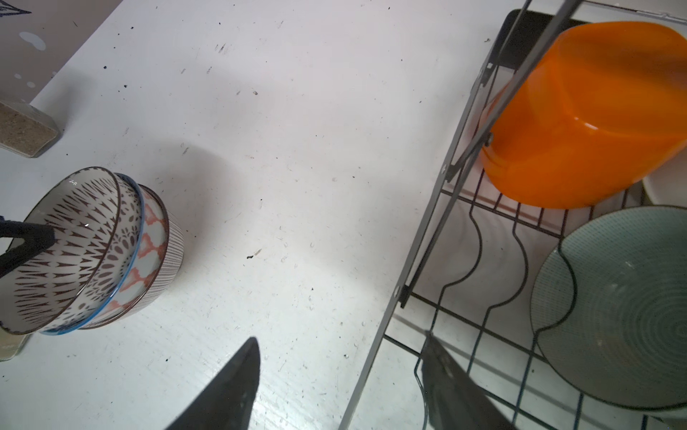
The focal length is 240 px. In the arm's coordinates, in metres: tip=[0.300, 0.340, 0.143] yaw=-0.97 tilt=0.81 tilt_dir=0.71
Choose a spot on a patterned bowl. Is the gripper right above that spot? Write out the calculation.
Patterned bowl: at (82, 206)
Going straight down, the gripper lands at: (356, 323)
Error right in the picture ≈ -0.235 m
Error up in the picture ≈ 0.092 m
Picture right, in the arm's axes = (cos(yaw), sin(yaw)) = (cos(-0.97), sin(-0.97)) = (0.565, -0.825)
Picture up, in the arm's axes = (-sin(yaw), cos(yaw)) = (0.825, 0.565)
Move = error right × picture right + error up × picture up = -0.235 × (0.565, -0.825) + 0.092 × (0.825, 0.565) = (-0.057, 0.246) m
Target = tip + move = (0.300, 0.340) + (-0.057, 0.246) = (0.243, 0.586) m
Distance to move = √((-0.057)² + 0.246²) = 0.253 m
Lined up (within 0.02 m)? 0.253 ≥ 0.02, so no
